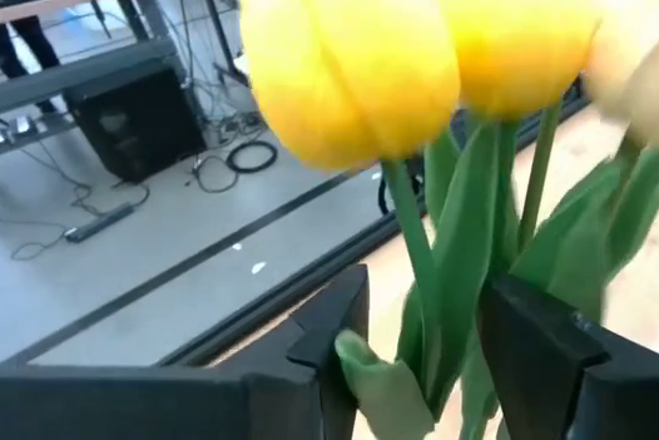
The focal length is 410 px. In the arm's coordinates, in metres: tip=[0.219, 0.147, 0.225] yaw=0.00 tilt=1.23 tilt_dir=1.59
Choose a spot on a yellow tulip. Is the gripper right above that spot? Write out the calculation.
Yellow tulip: pixel (350, 52)
Where the gripper would land: (420, 289)
Gap right in the image ≈ -0.011 m
Gap up in the image ≈ -0.010 m (measured in the arm's xy plane; from this camera angle, the point appears above the landing spot)
Image right, in the arm's axes = (cos(yaw), sin(yaw)) = (cos(0.00), sin(0.00)) = (1.000, 0.000)
Image up, in the arm's axes = (-sin(yaw), cos(yaw)) = (0.000, 1.000)
Move = gap right × image right + gap up × image up = -0.011 × (1.000, 0.000) + (-0.010) × (0.000, 1.000) = (-0.011, -0.010) m
Target = tip + move = (0.219, 0.147) + (-0.011, -0.010) = (0.208, 0.137) m
Distance to move = √((-0.011)² + (-0.010)²) = 0.015 m
Lined up (within 0.02 m)? 0.015 < 0.02, so yes
